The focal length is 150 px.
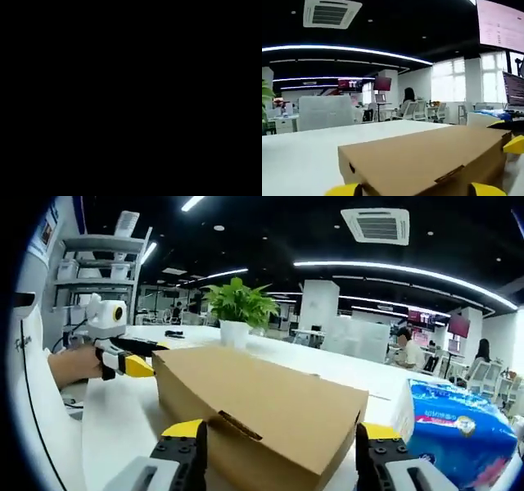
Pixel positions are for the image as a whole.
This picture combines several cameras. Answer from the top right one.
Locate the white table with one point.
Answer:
(282,176)

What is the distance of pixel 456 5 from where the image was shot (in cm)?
217.8

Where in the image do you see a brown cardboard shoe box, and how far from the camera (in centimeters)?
(415,168), 11.5 centimeters

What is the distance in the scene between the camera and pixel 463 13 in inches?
93.76

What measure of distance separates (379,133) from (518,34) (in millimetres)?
1139

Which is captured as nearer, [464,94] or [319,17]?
[319,17]

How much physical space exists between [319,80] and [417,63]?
4.02 metres

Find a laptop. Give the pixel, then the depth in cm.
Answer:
(516, 89), 72.2 cm

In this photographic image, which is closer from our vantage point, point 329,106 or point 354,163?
point 354,163

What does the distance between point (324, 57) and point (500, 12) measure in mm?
4959

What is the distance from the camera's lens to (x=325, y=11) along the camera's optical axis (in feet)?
6.52

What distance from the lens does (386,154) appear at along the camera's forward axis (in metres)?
0.16

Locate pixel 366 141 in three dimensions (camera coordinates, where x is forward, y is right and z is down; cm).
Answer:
(59.9, -11.7, 17.8)

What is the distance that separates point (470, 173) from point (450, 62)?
17.928ft

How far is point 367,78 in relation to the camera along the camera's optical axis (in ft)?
19.14

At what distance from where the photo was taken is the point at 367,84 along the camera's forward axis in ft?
18.43

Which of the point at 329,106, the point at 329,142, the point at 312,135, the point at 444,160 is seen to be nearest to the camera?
the point at 444,160

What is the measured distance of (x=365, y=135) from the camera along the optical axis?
27.99 inches

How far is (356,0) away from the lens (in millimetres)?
2052

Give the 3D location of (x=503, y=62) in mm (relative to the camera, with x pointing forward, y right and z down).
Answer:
(3440, 3210, -1242)
